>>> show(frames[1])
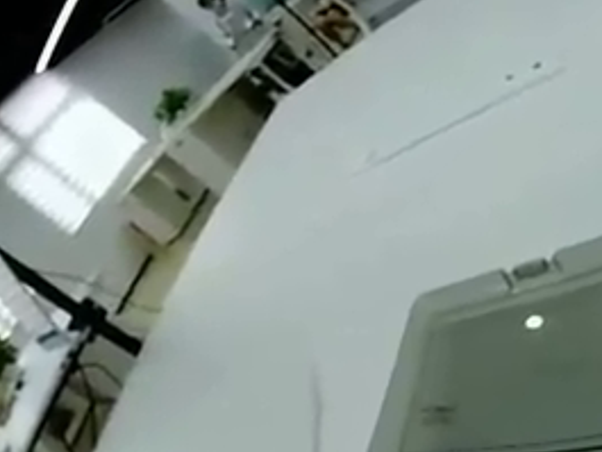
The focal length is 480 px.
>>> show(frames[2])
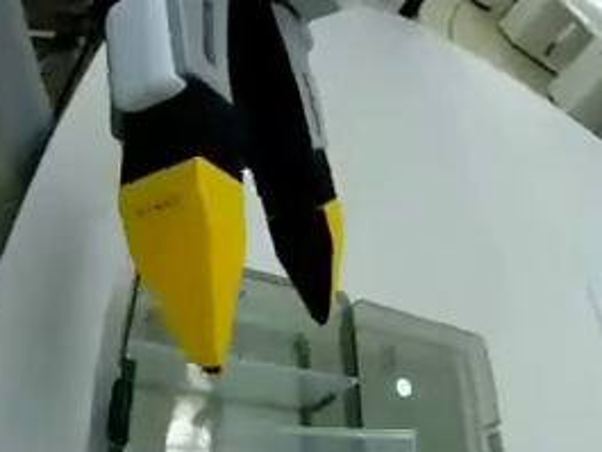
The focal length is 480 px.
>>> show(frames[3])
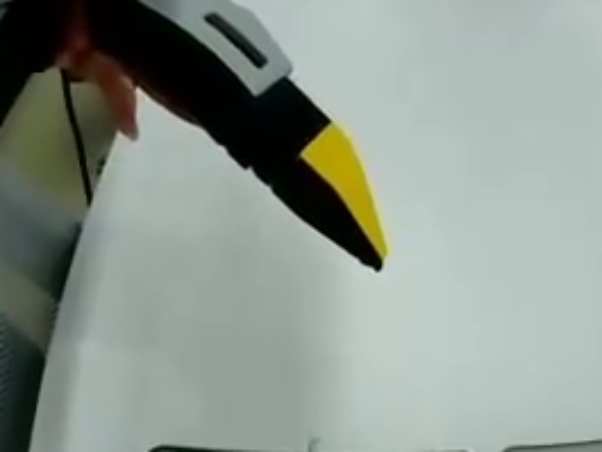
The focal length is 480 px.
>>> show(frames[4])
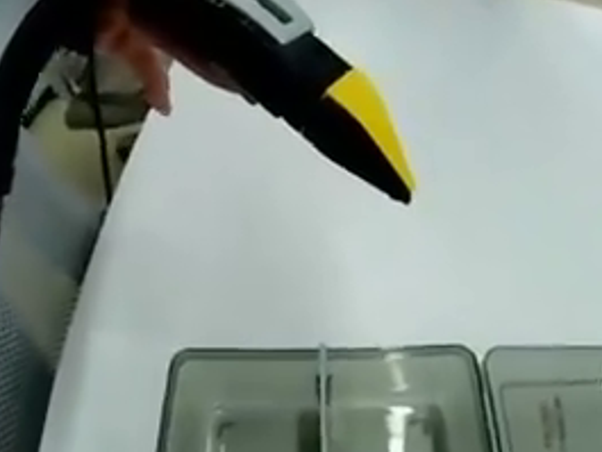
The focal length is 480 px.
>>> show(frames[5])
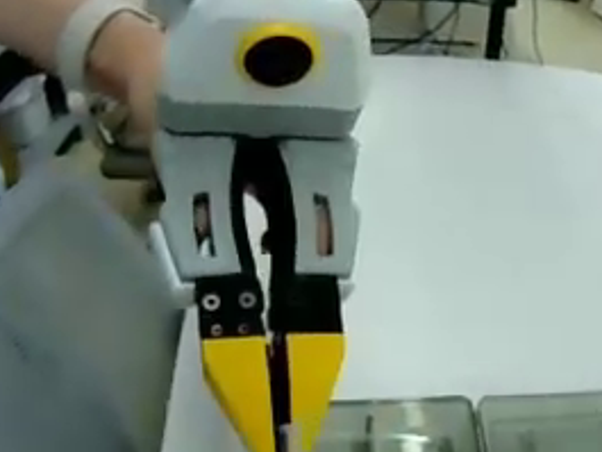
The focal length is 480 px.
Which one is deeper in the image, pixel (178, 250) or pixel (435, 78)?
Pixel (435, 78)
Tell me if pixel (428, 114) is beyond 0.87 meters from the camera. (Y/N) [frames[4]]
N
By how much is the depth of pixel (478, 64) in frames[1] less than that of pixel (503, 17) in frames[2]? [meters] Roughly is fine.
3.8 meters
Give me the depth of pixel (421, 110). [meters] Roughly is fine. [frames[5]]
0.6 meters
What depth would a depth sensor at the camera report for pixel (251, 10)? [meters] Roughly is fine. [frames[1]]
3.7 meters
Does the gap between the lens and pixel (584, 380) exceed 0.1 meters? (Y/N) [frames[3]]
Y
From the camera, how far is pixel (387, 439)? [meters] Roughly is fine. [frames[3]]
0.2 meters
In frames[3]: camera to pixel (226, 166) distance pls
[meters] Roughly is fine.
0.3 meters
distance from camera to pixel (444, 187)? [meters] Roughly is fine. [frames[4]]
0.3 meters
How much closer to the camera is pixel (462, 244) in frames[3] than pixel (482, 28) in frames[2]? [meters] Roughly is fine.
3.7 meters
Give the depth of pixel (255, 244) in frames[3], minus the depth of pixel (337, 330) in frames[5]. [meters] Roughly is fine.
0.1 meters
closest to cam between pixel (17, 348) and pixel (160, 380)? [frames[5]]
Pixel (17, 348)
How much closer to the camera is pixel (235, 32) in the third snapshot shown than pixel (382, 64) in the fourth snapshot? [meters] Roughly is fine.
0.3 meters
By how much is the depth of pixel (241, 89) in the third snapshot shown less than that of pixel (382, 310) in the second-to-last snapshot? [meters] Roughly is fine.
0.1 meters
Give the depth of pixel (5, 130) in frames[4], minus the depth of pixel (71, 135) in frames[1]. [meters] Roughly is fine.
-4.8 meters
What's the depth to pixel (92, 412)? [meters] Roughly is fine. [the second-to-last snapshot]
0.2 meters
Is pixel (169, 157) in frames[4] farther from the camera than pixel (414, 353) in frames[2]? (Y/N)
Y
